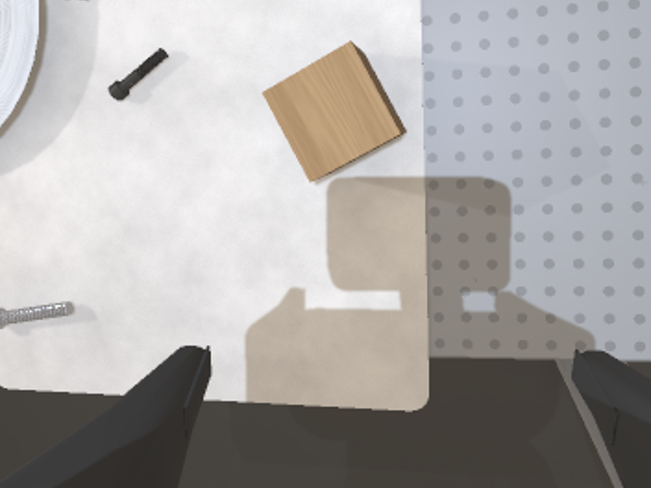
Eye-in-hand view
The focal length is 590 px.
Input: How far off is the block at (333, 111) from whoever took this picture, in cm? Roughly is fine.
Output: 32 centimetres.
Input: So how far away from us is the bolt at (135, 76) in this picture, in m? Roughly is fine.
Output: Roughly 0.39 metres from the viewpoint.
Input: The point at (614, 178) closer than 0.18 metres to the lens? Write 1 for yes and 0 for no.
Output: 0
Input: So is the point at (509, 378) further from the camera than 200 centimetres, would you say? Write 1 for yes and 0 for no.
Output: 0
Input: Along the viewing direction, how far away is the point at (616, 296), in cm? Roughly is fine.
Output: About 37 centimetres from the camera.
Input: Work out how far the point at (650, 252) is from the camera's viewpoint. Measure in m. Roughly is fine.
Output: 0.36 metres, roughly.
